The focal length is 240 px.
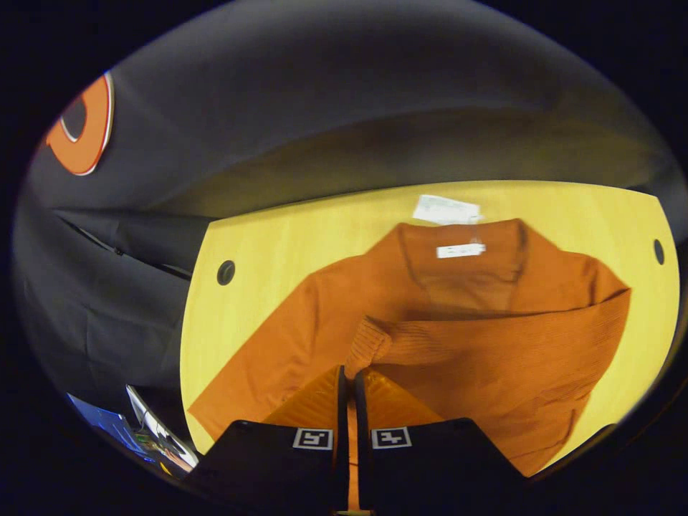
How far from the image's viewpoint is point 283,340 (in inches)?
12.35

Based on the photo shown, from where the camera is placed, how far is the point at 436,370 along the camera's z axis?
0.20 m

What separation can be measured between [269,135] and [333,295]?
0.24 metres

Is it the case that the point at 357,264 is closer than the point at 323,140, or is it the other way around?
the point at 323,140

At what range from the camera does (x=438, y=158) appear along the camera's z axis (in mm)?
248

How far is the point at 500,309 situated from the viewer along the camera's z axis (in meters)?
0.21

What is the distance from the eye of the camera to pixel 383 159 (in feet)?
0.84

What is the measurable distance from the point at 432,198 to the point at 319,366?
0.31 meters

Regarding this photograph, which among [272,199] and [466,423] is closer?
[466,423]

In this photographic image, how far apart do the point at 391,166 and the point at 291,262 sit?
221 millimetres

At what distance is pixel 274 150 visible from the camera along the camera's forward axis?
224 millimetres

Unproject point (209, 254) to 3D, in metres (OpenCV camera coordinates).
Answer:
(-0.309, -0.010, 0.464)

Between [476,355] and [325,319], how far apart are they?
19.7 centimetres

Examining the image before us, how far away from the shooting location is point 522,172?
0.24 metres

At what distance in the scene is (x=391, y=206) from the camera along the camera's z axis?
0.33m

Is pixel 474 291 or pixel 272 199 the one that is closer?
pixel 474 291

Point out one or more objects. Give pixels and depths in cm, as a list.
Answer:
- pale wooden tabletop (293, 236): 37.4 cm
- orange long-sleeved garment (465, 337): 20.6 cm

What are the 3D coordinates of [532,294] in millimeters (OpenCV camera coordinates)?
(222, 47, 200)
